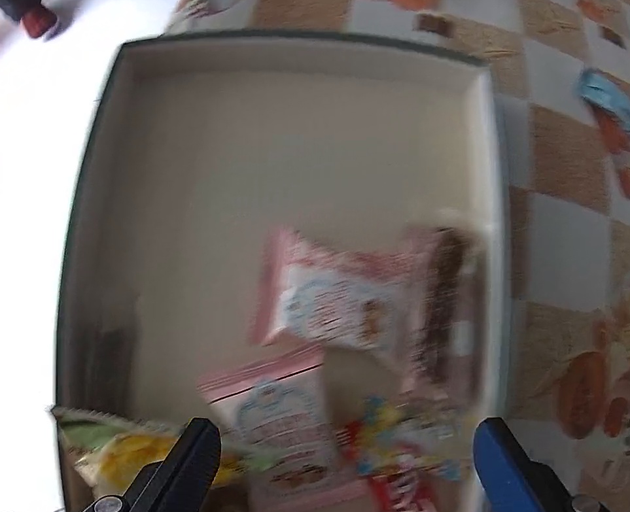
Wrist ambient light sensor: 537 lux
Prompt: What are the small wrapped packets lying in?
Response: They are lying in a shallow, open box with a pale inside.

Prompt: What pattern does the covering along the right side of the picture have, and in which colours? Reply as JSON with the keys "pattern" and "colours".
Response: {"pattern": "checked", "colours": ["brown", "white"]}

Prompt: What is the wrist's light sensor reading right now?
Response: 537 lux

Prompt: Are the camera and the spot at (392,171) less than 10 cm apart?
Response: no

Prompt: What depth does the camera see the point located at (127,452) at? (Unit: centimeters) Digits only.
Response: 13.8

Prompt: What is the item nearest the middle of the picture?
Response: A pink and white wrapped snack packet

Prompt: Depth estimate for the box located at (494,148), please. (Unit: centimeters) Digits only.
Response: 18.5

